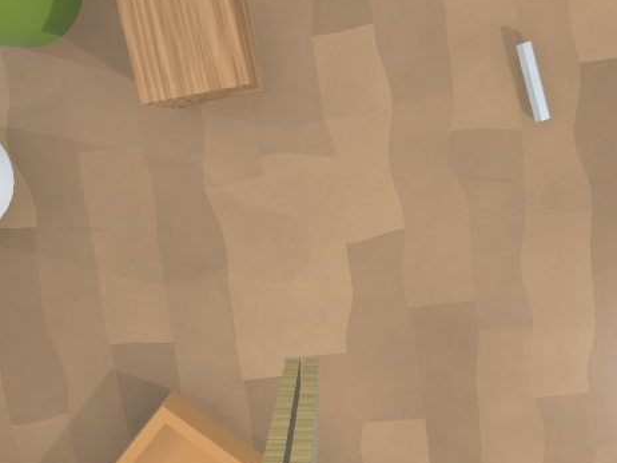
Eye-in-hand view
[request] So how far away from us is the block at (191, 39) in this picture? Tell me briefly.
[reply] Approximately 19.0 centimeters.
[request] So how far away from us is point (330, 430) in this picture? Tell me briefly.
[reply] Approximately 26.4 centimeters.
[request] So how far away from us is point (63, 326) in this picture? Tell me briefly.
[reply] Approximately 26.3 centimeters.
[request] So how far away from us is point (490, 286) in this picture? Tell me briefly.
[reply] Approximately 24.4 centimeters.
